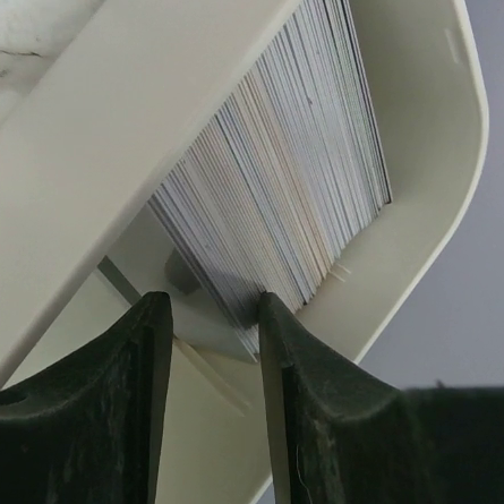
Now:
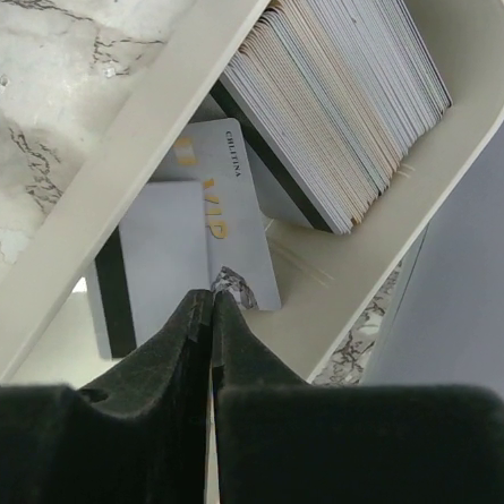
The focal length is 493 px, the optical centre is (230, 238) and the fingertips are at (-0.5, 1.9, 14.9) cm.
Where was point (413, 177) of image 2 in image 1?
[350, 281]
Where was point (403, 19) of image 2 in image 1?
[362, 103]
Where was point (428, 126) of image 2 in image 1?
[364, 225]
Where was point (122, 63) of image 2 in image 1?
out of view
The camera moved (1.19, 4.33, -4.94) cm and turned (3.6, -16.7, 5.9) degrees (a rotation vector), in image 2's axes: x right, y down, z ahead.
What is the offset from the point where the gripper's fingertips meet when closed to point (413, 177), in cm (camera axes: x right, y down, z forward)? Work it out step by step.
Same point in image 1: (350, 281)
Lens distortion: small
Corrected for the turn = (350, 281) rotated by (-3.6, 16.7, -5.9) degrees = (527, 298)
Parallax in y = 298 - 177 = 121 px
Pixels from centre = 298 - 238 = 60 px
Depth = (focal length * move down - pixels from centre * move ahead) / parallax = (493 * 4.33 - 60 * (-4.94)) / 121 = (2134.69 - (-296.4)) / 121 = 2431.09 / 121 = 20.1 cm
Right of the camera = (x - centre x) * depth / focal length = (413 - 230) * 20.1 / 493 = 7.5 cm
Down from the camera = (y - centre y) * depth / focal length = (177 - 238) * 20.1 / 493 = -2.5 cm
From the fingertips = (right, down, depth) - fingertips = (7.5, -2.5, 20.1) - (-0.5, 1.9, 14.9) = (8.0, -4.4, 5.2) cm
Between the fingers? no
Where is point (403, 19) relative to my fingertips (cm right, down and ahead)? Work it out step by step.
Same point in image 1: (362, 103)
Lens distortion: small
Corrected for the turn = (362, 103) rotated by (-3.6, 16.7, -5.9) degrees = (514, 99)
Parallax in x = 514 - 403 = 111 px
Pixels from centre = 514 - 230 = 284 px
Depth = (focal length * move right - pixels from centre * move ahead) / parallax = (493 * 1.19 - 284 * (-4.94)) / 111 = (586.67 - (-1402.96)) / 111 = 1989.63 / 111 = 17.9 cm
Right of the camera = (x - centre x) * depth / focal length = (403 - 230) * 17.9 / 493 = 6.3 cm
Down from the camera = (y - centre y) * depth / focal length = (19 - 238) * 17.9 / 493 = -8.0 cm
From the fingertips = (right, down, depth) - fingertips = (6.3, -8.0, 17.9) - (-0.5, 1.9, 14.9) = (6.8, -9.9, 3.0) cm
Between the fingers? no
